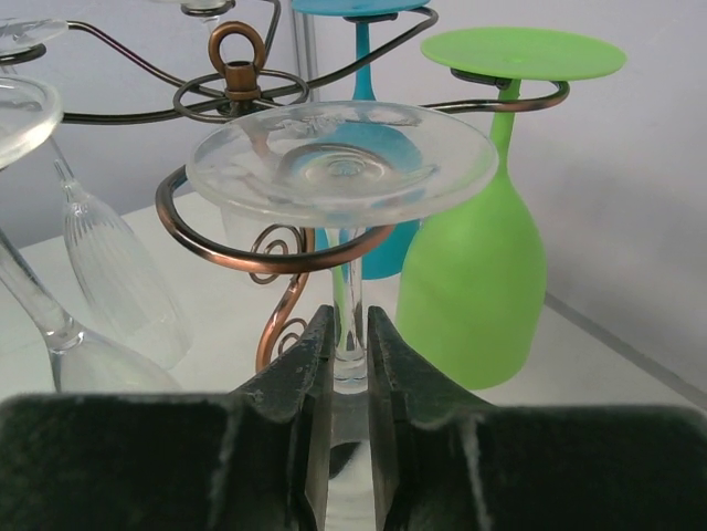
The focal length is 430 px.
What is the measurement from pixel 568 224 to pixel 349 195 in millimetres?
463

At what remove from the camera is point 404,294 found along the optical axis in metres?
0.254

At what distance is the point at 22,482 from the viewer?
1.19 inches

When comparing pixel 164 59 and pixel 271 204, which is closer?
pixel 271 204

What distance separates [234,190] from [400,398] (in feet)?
0.203

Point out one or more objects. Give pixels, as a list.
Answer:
- clear wine glass (343,166)
- blue glass (377,250)
- green glass (473,288)

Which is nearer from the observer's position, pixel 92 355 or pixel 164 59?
pixel 92 355

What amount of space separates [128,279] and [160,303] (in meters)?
0.036

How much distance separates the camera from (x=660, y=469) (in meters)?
0.031

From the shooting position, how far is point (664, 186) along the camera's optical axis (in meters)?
0.398

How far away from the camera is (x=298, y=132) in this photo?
0.133 m

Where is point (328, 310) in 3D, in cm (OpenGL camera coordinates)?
(-0.9, -1.4, -13.8)

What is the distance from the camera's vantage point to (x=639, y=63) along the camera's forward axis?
37.5 centimetres

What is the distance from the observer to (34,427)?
3.3cm

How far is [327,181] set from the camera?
0.111 m

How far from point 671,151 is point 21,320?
2.398 feet

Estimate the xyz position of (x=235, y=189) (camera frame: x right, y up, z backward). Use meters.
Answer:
(-0.029, 0.018, -0.104)

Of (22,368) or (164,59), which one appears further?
(164,59)
